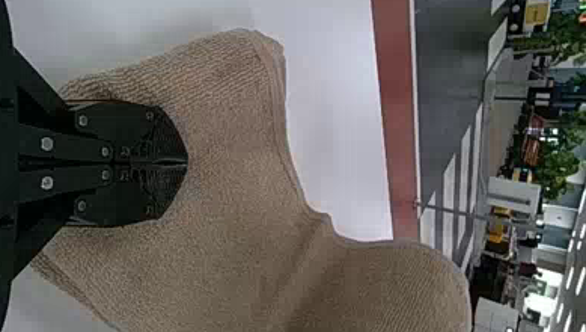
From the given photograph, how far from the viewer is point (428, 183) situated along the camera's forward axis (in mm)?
3454

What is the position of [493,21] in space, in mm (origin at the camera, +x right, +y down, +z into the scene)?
(3025, -2174, 4878)

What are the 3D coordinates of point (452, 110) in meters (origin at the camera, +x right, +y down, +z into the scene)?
(1.854, -0.639, 3.777)

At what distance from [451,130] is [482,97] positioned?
1742 mm

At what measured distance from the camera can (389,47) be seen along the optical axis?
7.339 ft

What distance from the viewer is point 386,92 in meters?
2.301

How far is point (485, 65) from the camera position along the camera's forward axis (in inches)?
193.62

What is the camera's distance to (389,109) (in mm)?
2375

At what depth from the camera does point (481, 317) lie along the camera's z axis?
23.790ft

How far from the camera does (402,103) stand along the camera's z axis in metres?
2.559

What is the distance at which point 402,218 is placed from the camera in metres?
2.960

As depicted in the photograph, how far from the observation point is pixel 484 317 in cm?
721.4

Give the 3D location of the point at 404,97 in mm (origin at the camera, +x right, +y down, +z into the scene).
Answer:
(882, -543, 2578)
